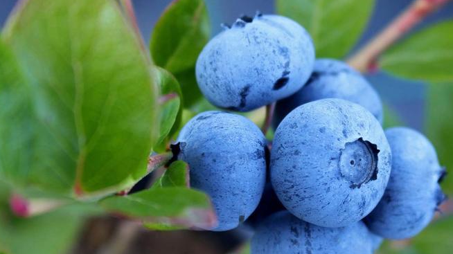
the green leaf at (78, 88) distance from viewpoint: 113 millimeters
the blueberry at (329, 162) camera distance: 119 millimeters
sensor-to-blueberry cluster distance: 119 millimeters
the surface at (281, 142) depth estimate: 121 millimeters
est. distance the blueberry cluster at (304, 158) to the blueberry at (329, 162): 3 millimeters
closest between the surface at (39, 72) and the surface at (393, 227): the surface at (39, 72)
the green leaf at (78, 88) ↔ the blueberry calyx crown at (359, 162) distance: 35 millimeters
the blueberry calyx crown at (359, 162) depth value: 121 millimeters
